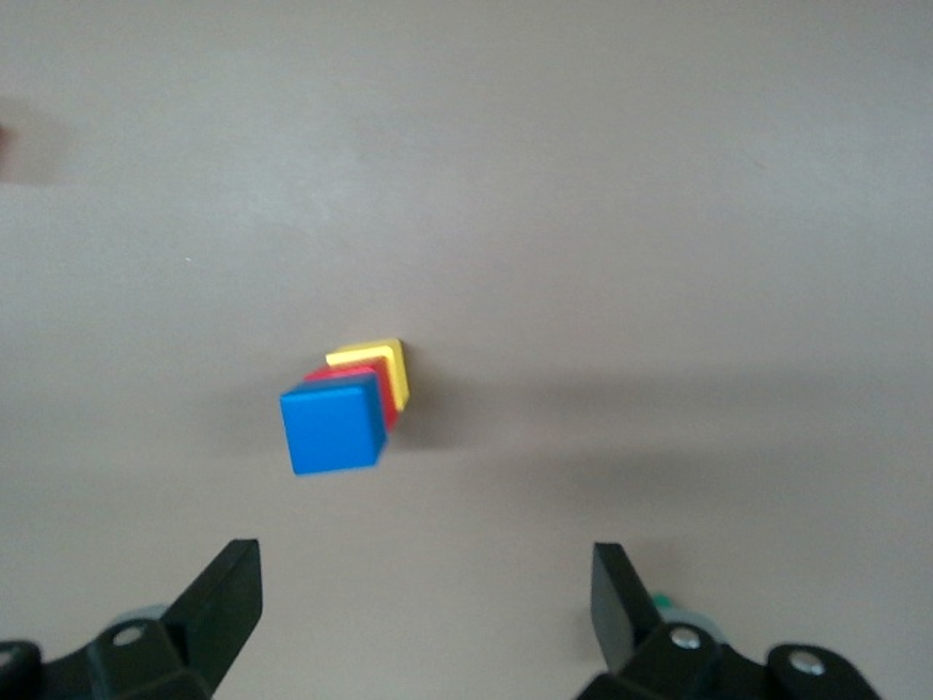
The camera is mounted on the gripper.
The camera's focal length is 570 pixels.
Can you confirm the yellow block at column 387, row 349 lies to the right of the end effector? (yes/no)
No.

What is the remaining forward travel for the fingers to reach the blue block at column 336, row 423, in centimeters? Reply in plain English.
Measured along the approach axis, the fingertips are short of the blue block at column 336, row 423 by 16.2 centimeters.

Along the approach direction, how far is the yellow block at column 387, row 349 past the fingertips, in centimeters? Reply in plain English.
The fingertips would draw level with the yellow block at column 387, row 349 after a forward move of 26.5 centimeters.

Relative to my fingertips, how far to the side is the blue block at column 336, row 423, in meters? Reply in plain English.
In the left-right direction, the blue block at column 336, row 423 is displaced from the claw by 0.065 meters left.

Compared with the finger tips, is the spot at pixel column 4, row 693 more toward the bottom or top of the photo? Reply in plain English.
The spot at pixel column 4, row 693 is closer to the bottom edge than the finger tips.

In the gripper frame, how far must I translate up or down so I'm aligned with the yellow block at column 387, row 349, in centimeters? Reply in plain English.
The up/down offset of the yellow block at column 387, row 349 from the tool axis, in the gripper's frame, is 3.2 centimeters up.

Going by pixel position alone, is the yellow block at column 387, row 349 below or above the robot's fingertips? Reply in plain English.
In the image, the yellow block at column 387, row 349 is above the robot's fingertips.

